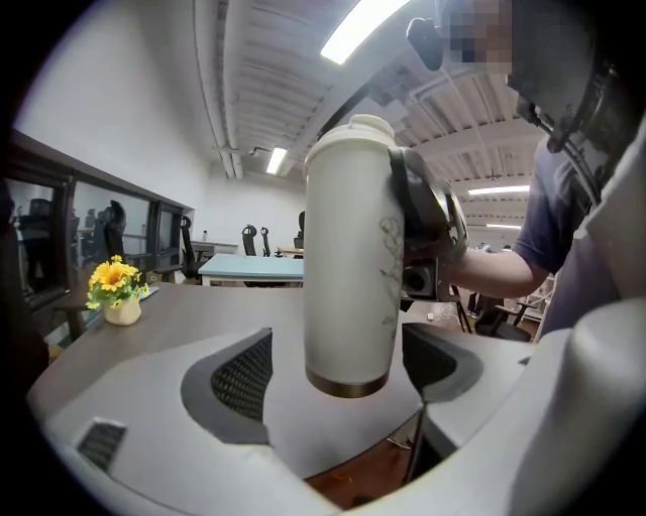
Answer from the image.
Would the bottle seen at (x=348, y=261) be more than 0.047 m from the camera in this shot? Yes
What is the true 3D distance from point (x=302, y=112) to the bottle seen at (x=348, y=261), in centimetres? 271.7
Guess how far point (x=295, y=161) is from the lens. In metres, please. 2.919
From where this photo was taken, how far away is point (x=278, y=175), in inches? 145.6
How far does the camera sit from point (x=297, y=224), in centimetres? 413.0
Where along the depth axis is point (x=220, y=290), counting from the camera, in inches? 23.9
